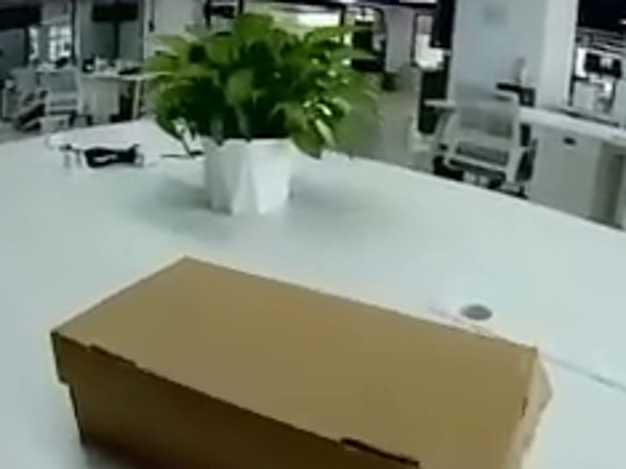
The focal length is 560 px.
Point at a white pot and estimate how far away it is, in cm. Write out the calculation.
Location: (246, 171)
Edges: (206, 177), (289, 177)
Size in the image = 289 - 206 = 83 px
Actual size ≈ 13.4 cm
Distance = focal length * actual size / size in the image = 560 * 13.4 / 83 = 90.4 cm
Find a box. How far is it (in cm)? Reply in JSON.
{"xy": [363, 430], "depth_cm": 28.7}
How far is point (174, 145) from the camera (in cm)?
145.3
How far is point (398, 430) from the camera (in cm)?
28.8
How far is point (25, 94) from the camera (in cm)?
521.0
